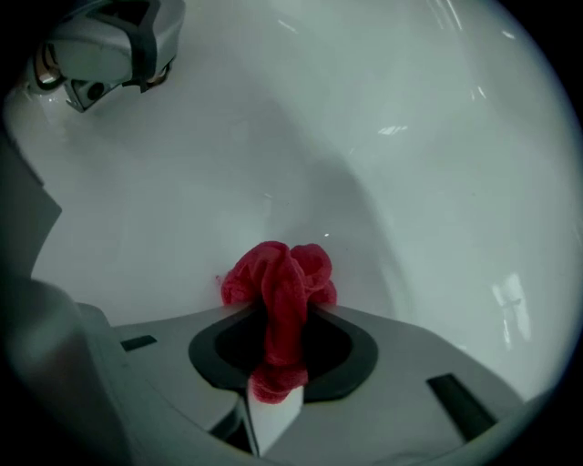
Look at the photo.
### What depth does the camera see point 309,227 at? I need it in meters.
~0.132 meters

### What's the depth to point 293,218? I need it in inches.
~5.2 inches

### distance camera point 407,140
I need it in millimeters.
~125 millimeters

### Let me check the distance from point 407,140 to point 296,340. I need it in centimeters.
~24.7 centimeters

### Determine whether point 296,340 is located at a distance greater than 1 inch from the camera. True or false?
true

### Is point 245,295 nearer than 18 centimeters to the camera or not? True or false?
true

